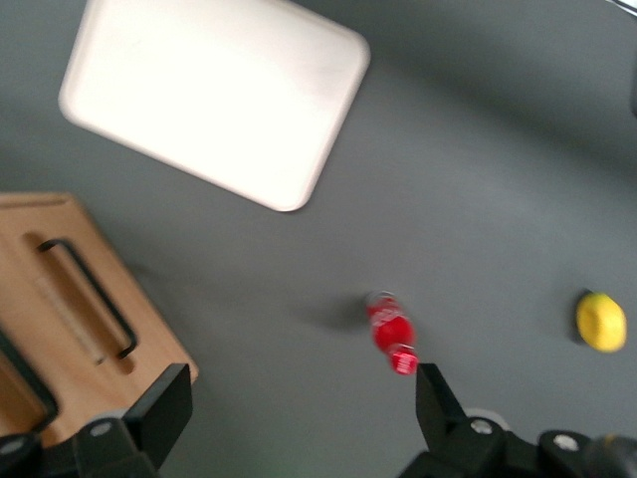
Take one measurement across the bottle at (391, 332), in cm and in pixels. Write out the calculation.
Real size ~ 5.0 cm
Edge pixels: (375, 343), (409, 322)
Size in pixels = sqrt((409 - 375)**2 + (343 - 322)**2) = 40 px
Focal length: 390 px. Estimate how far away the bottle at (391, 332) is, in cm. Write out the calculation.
Distance from the camera = focal length * real size / size in pixels = 390 * 5.0 / 40 = 48.8 cm
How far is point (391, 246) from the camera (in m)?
0.583
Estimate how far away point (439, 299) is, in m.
0.595
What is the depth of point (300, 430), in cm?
63.4
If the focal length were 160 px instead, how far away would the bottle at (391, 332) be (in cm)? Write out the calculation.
Distance from the camera = focal length * real size / size in pixels = 160 * 5.0 / 40 = 20.0 cm
